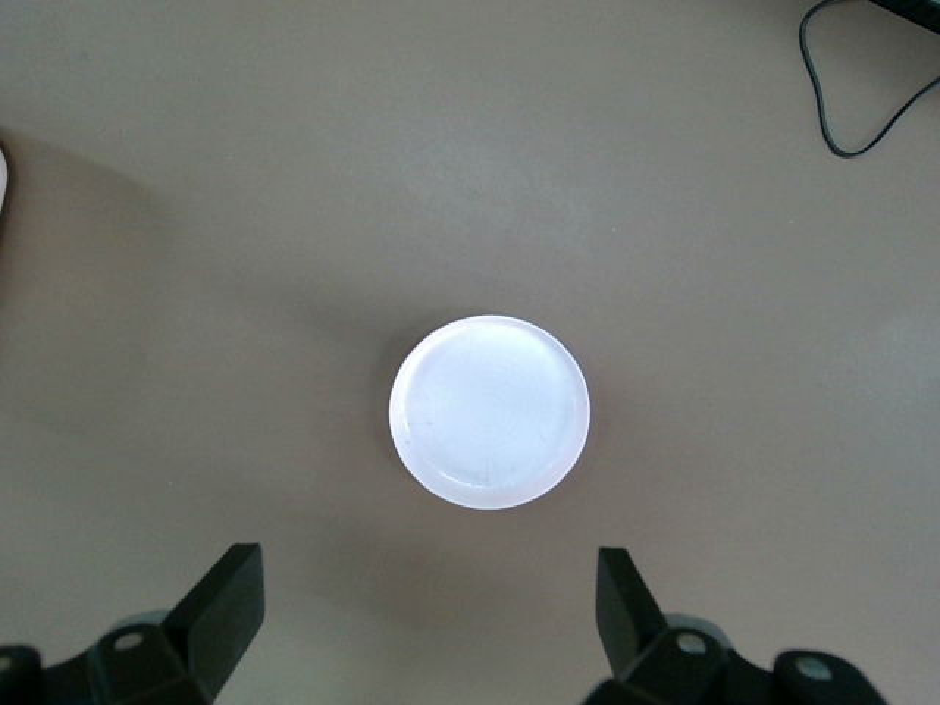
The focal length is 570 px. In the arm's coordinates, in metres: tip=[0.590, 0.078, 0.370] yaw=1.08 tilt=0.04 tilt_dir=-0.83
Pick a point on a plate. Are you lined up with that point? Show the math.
Plate: pixel (491, 403)
Spot straight below the gripper: (463, 360)
Gap right in the image ≈ 0.025 m
Gap up in the image ≈ -0.041 m
Image right, in the arm's axes = (cos(yaw), sin(yaw)) = (cos(1.08), sin(1.08)) = (0.471, 0.882)
Image up, in the arm's axes = (-sin(yaw), cos(yaw)) = (-0.882, 0.471)
Move = gap right × image right + gap up × image up = 0.025 × (0.471, 0.882) + (-0.041) × (-0.882, 0.471) = (0.048, 0.003) m
Goal = tip + move = (0.590, 0.078) + (0.048, 0.003) = (0.638, 0.081) m
Distance to move = √(0.048² + 0.003²) = 0.048 m
Lined up (within 0.02 m)? 0.048 ≥ 0.02, so no
